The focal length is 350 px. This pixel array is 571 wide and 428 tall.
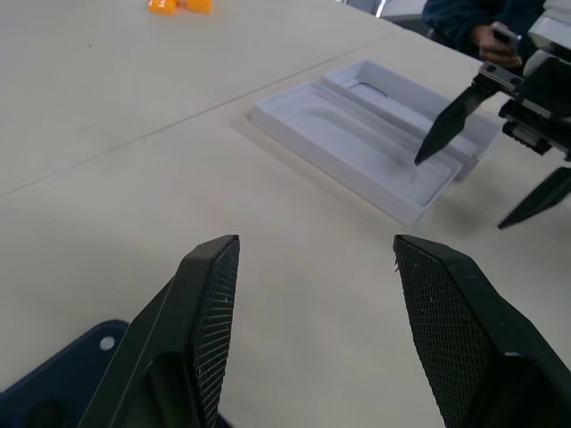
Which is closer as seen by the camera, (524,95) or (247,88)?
(524,95)

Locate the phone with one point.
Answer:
[53, 398]

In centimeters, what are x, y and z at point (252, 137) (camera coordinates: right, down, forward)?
(-2.8, -6.3, 28.1)

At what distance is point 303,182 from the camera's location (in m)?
0.258

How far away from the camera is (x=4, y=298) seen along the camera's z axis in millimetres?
156

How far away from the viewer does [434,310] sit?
7.7cm

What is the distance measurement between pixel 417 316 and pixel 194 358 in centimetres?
5.5

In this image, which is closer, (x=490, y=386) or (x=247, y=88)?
(x=490, y=386)

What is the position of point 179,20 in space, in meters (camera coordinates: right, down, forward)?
(-0.126, -0.231, 0.408)

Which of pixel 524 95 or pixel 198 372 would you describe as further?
pixel 524 95

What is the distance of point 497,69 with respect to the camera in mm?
253

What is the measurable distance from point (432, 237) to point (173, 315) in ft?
0.714

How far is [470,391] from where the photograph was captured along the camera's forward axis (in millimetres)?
63

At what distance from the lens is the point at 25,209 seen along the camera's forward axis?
19.2cm

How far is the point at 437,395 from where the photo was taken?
76 millimetres

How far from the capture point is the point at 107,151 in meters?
0.237

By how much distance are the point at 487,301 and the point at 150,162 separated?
0.222 meters

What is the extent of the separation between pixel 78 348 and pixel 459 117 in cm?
29.1
